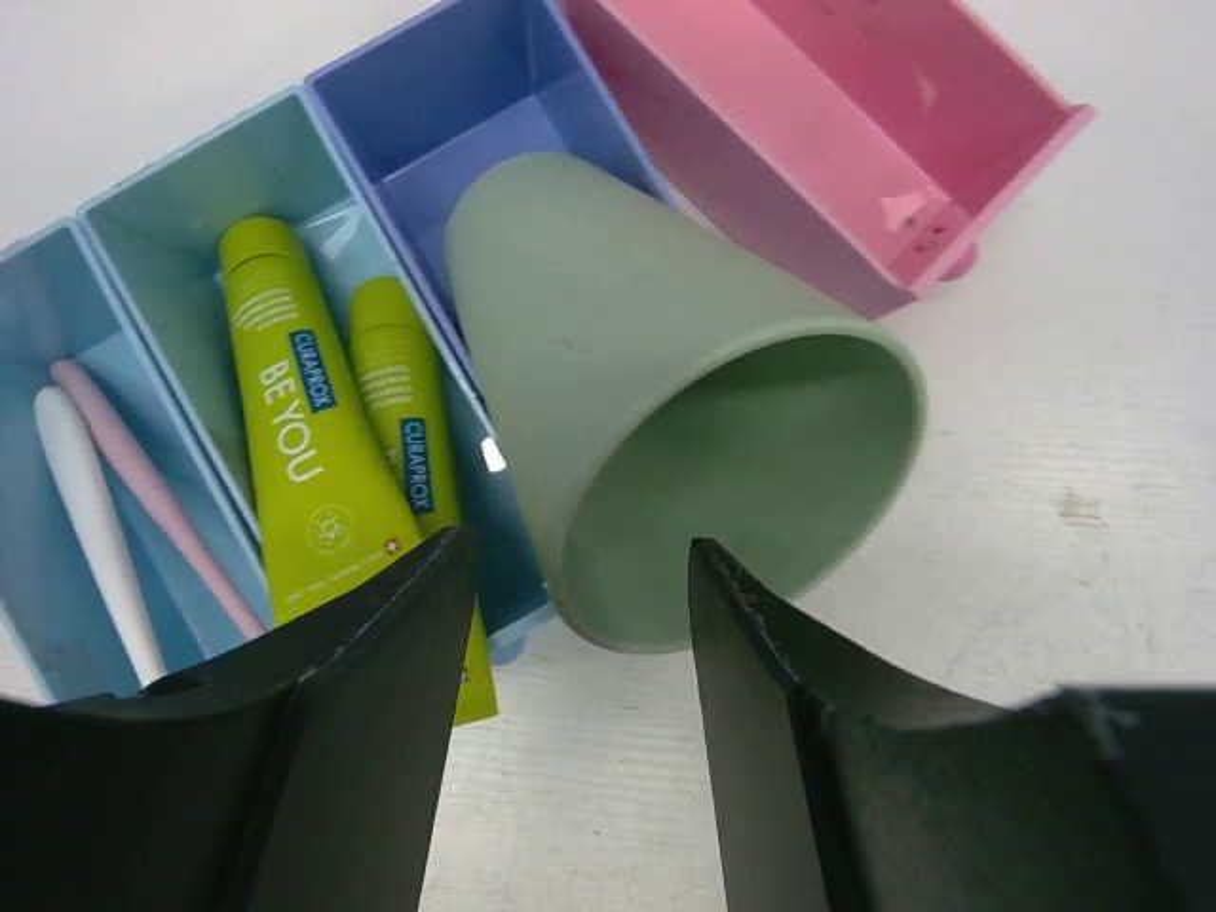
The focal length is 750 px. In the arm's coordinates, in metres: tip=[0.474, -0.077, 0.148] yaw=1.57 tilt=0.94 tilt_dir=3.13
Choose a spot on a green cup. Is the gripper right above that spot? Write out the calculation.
Green cup: at (639, 451)
Where the gripper would land: (578, 550)
Offset right in the picture: about 0.014 m
Offset up in the picture: about 0.024 m
Picture right, in the arm's axes = (cos(yaw), sin(yaw)) = (cos(1.57), sin(1.57)) = (0.001, 1.000)
Picture up, in the arm's axes = (-sin(yaw), cos(yaw)) = (-1.000, 0.001)
Move = offset right * picture right + offset up * picture up = 0.014 * (0.001, 1.000) + 0.024 * (-1.000, 0.001) = (-0.024, 0.014) m
Target = tip + move = (0.474, -0.077) + (-0.024, 0.014) = (0.450, -0.063) m
Length of the move = sqrt((-0.024)^2 + 0.014^2) = 0.028 m
Lined up (within 0.02 m)? 0.028 >= 0.02, so no
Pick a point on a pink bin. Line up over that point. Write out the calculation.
Pink bin: at (850, 137)
Where the gripper would land: (578, 550)
Offset right in the picture: about 0.096 m
Offset up in the picture: about 0.147 m
Picture right, in the arm's axes = (cos(yaw), sin(yaw)) = (cos(1.57), sin(1.57)) = (0.001, 1.000)
Picture up, in the arm's axes = (-sin(yaw), cos(yaw)) = (-1.000, 0.001)
Move = offset right * picture right + offset up * picture up = 0.096 * (0.001, 1.000) + 0.147 * (-1.000, 0.001) = (-0.147, 0.096) m
Target = tip + move = (0.474, -0.077) + (-0.147, 0.096) = (0.327, 0.019) m
Length of the move = sqrt((-0.147)^2 + 0.096^2) = 0.176 m
Already lined up (within 0.02 m)? 0.176 >= 0.02, so no
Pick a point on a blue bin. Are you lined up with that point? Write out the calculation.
Blue bin: at (61, 312)
Where the gripper would land: (578, 550)
Offset right in the picture: about -0.172 m
Offset up in the picture: about 0.070 m
Picture right, in the arm's axes = (cos(yaw), sin(yaw)) = (cos(1.57), sin(1.57)) = (0.001, 1.000)
Picture up, in the arm's axes = (-sin(yaw), cos(yaw)) = (-1.000, 0.001)
Move = offset right * picture right + offset up * picture up = -0.172 * (0.001, 1.000) + 0.070 * (-1.000, 0.001) = (-0.070, -0.172) m
Target = tip + move = (0.474, -0.077) + (-0.070, -0.172) = (0.404, -0.249) m
Length of the move = sqrt((-0.070)^2 + (-0.172)^2) = 0.186 m
Lined up (within 0.02 m)? 0.186 >= 0.02, so no
